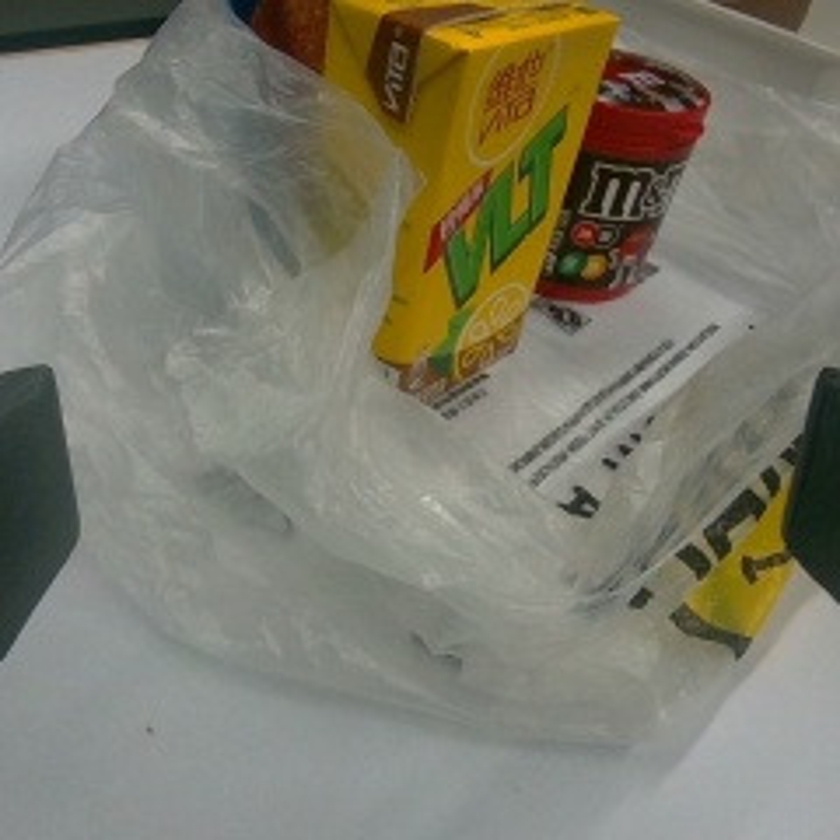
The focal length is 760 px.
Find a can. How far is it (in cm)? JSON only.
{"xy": [649, 113], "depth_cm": 23.9}
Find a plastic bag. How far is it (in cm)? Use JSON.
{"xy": [320, 530], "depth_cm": 13.7}
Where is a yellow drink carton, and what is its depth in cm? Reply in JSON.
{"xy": [474, 75], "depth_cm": 16.1}
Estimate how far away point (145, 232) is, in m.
0.194
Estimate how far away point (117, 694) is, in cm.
15.7
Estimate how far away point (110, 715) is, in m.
0.153
